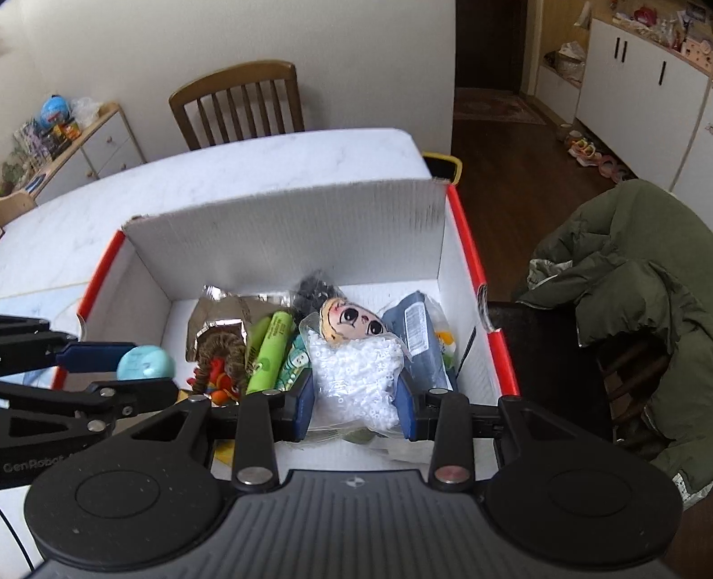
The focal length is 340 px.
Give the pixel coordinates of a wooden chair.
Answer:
(248, 74)

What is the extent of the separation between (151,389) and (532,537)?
0.168 meters

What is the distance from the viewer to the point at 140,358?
15.8 cm

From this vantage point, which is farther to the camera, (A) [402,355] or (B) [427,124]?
(B) [427,124]

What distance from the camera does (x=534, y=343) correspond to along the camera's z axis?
567mm

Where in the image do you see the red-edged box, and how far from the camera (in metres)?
(285, 230), 0.259 metres

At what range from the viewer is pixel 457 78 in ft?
7.441

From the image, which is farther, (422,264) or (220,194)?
(220,194)

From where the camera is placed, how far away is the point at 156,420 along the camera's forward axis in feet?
0.232

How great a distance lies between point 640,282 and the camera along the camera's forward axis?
0.371 metres

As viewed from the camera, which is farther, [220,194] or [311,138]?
[311,138]

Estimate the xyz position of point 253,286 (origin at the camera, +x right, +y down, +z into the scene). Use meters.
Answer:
(-0.096, -0.003, 0.307)

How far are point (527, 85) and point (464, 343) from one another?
298.6 cm

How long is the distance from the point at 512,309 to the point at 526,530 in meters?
0.646

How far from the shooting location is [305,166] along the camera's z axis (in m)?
0.449

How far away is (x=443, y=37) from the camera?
889 millimetres

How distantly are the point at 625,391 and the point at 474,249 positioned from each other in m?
0.551

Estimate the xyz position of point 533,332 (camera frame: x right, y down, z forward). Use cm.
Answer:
(34.0, 8.0, 58.0)

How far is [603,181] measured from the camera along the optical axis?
1575 mm
